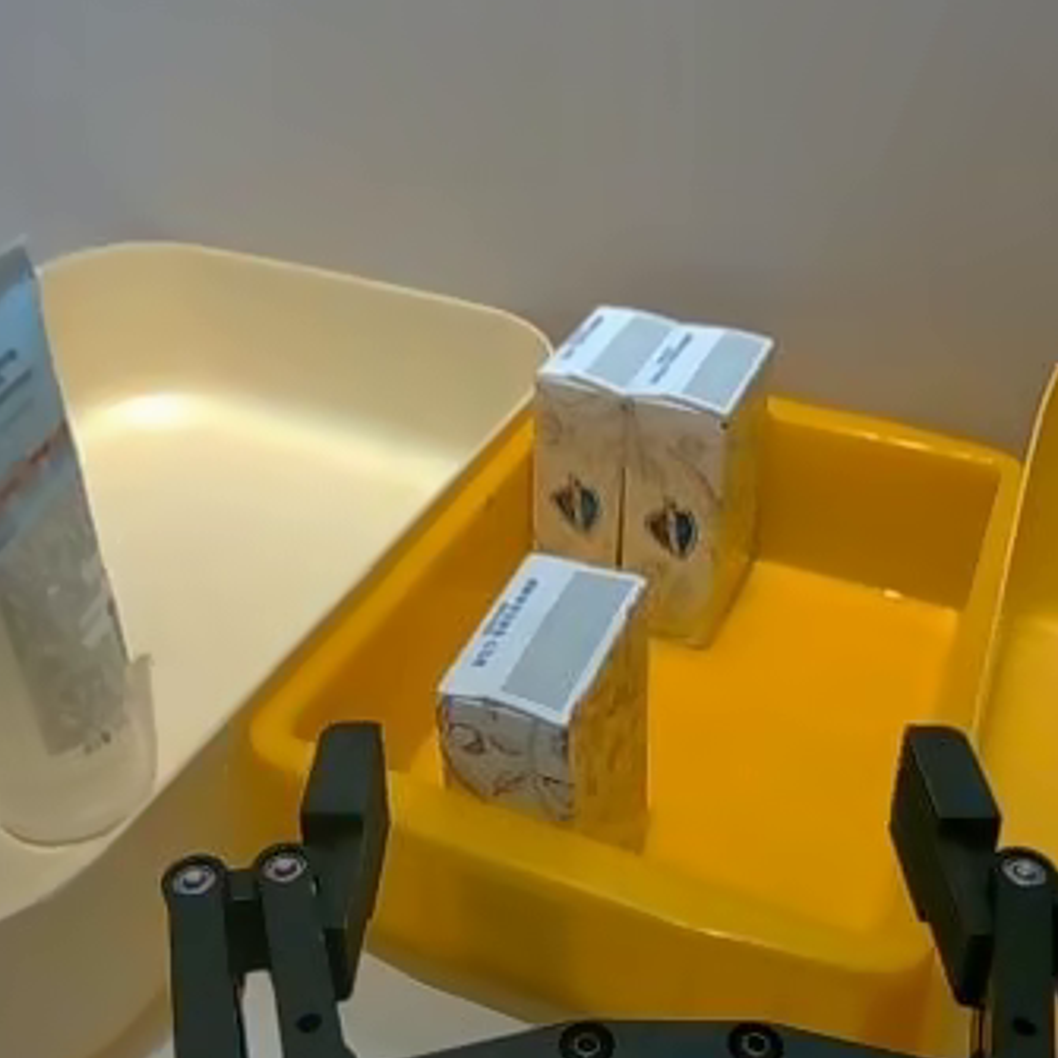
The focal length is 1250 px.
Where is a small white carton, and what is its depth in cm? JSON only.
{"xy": [544, 693], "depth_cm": 29.4}
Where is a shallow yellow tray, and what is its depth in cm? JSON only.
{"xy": [923, 510], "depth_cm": 46.9}
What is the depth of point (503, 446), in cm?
44.6
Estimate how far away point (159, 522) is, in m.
0.53
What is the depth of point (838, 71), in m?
0.42
